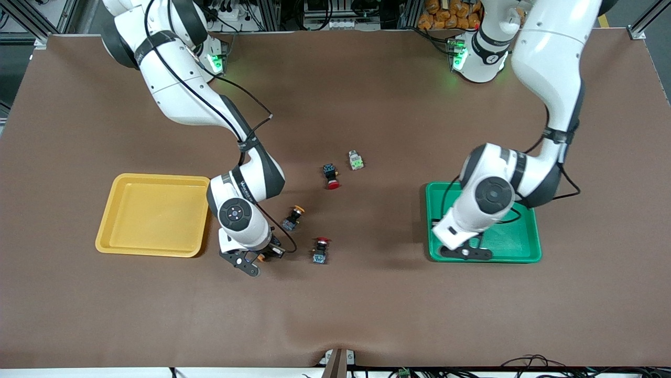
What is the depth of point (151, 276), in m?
1.04
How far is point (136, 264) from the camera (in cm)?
105.2
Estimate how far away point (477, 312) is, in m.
0.99
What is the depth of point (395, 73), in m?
1.28
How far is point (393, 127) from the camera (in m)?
1.21
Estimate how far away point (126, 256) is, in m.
1.06
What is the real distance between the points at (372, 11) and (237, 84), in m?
1.23
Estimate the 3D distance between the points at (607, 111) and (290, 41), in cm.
118.9
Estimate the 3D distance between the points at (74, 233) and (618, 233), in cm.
171.4
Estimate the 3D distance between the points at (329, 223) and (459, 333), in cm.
49.1
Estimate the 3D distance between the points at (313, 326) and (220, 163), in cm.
61.3
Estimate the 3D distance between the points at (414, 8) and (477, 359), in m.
1.89
